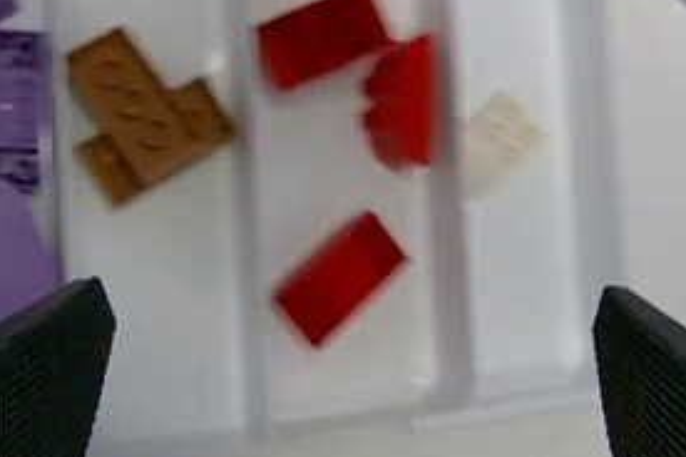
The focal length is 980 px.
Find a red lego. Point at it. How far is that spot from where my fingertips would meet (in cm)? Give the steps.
Where the fingertips would meet: at (347, 298), depth ≈ 14.9 cm
Red lego: at (354, 262), depth ≈ 44.8 cm
Ahead = object depth − fingertip depth = 44.8 − 14.9 = 29.9 cm
Right of the fingertips ≈ -0.9 cm
Down from the fingertips ≈ 1.9 cm
Straight-line distance = √(ahead² + right² + down²) = √(29.9² + (-0.9)² + 1.9²) = 30.0 cm
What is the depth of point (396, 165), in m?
0.471
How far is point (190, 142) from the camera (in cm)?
41.4
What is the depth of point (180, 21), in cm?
43.6
